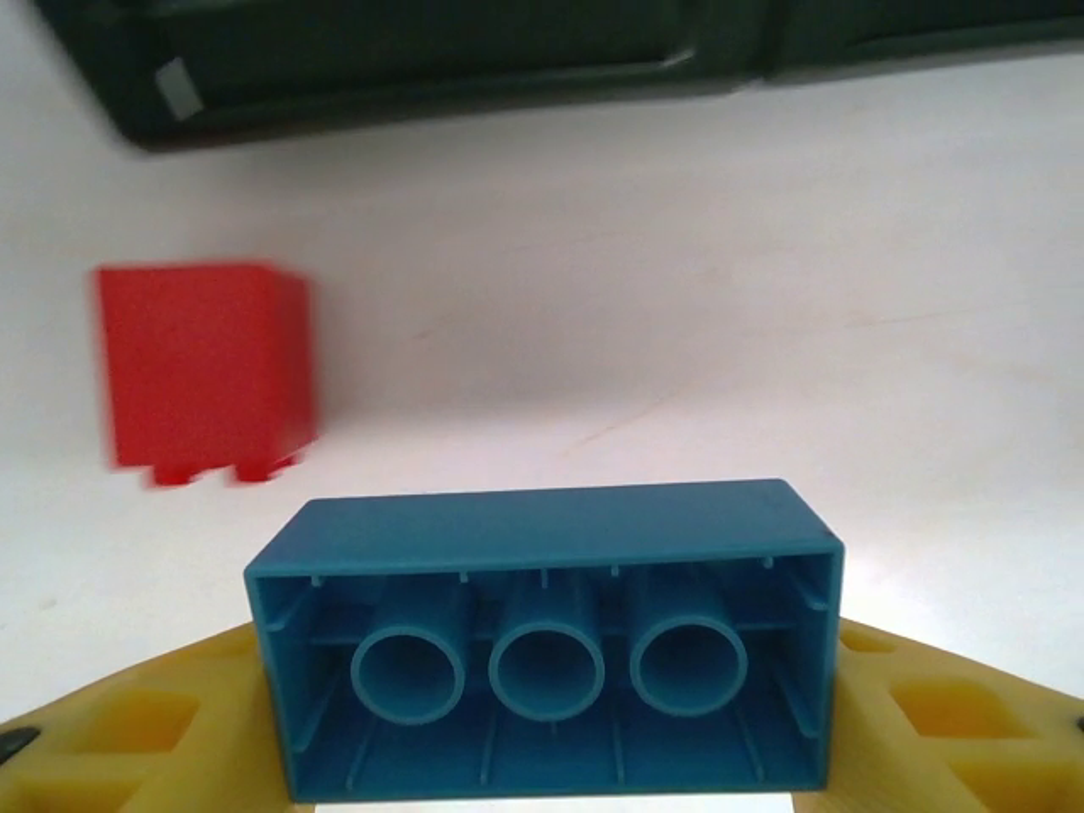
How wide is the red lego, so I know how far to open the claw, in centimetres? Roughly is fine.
4
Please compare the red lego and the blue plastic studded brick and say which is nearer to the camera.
blue plastic studded brick
